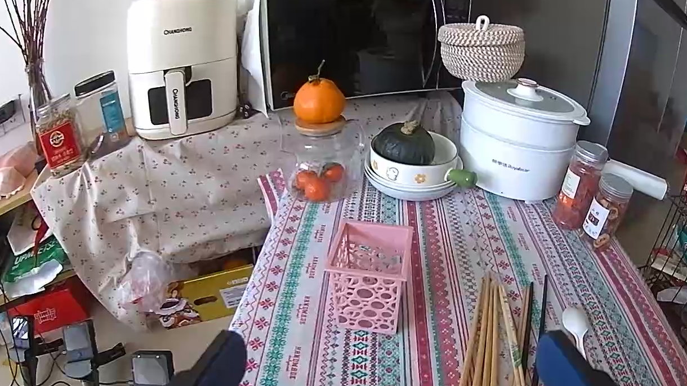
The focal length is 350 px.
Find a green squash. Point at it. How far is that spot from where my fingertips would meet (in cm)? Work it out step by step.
Where the fingertips would meet: at (389, 326), depth ~ 13.1 cm
Green squash: at (400, 142), depth ~ 53.6 cm
Ahead = object depth - fingertip depth = 53.6 - 13.1 = 40.5 cm
Right of the fingertips ~ 1.7 cm
Down from the fingertips ~ -18.4 cm
Total distance = sqrt(ahead**2 + right**2 + down**2) = sqrt(40.5**2 + 1.7**2 + (-18.4)**2) = 44.5 cm
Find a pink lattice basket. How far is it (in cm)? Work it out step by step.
Location: (369, 254)
Opposite edges: (358, 329), (374, 223)
Span in the image = sqrt((374 - 358)**2 + (329 - 223)**2) = 107 px
Actual span ~ 11.6 cm
Distance from the camera = focal length * actual span / span in the image = 350 * 11.6 / 107 = 37.9 cm
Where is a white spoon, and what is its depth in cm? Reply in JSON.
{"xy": [575, 323], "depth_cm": 37.1}
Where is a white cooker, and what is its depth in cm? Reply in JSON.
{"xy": [519, 127], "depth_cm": 49.6}
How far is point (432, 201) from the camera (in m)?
0.58
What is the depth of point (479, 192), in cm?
61.1
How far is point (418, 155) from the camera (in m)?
0.54
